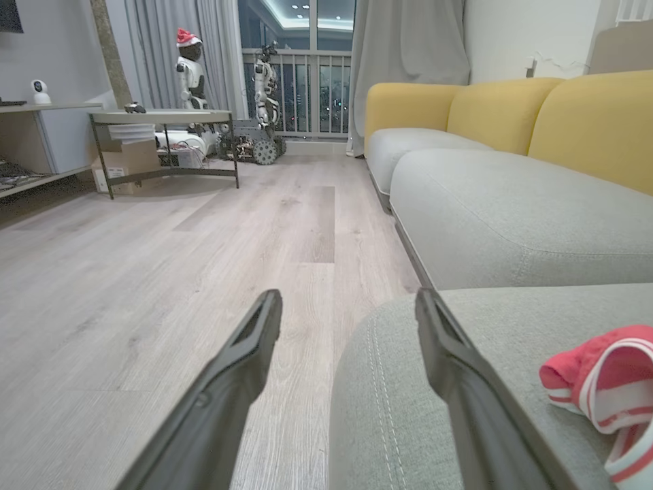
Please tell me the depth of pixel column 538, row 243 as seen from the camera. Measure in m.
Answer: The camera is separated from pixel column 538, row 243 by 0.54 meters.
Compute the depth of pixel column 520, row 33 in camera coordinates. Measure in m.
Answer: The depth at pixel column 520, row 33 is 2.06 meters.
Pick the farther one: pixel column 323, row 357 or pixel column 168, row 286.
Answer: Depth comparison of pixel column 323, row 357 and pixel column 168, row 286: the farther is pixel column 168, row 286.
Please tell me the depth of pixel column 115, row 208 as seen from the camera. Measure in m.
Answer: The depth of pixel column 115, row 208 is 1.83 meters.
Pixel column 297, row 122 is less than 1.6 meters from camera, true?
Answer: No.
